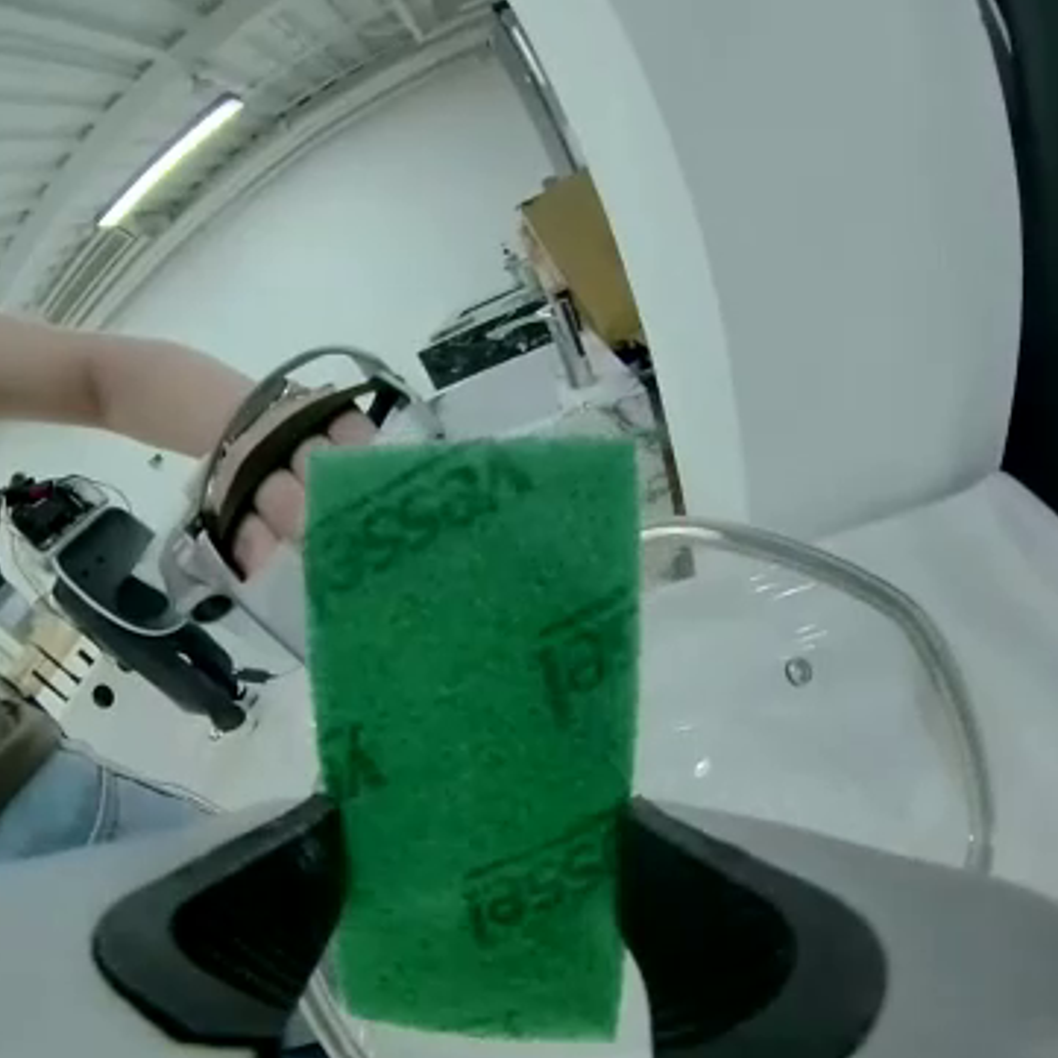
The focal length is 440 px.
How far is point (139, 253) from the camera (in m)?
2.545
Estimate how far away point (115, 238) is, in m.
2.308
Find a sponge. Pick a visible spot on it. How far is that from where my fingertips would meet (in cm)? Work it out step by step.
Where the fingertips would meet: pixel (444, 792), depth ≈ 10.7 cm
Sponge: pixel (473, 575), depth ≈ 7.9 cm
Forward = object depth - fingertip depth = 7.9 - 10.7 = -2.8 cm
Right of the fingertips ≈ 0.7 cm
Down from the fingertips ≈ -5.5 cm
Distance = √(forward² + right² + down²) = √((-2.8)² + 0.7² + (-5.5)²) = 6.2 cm
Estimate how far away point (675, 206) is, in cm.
18.0
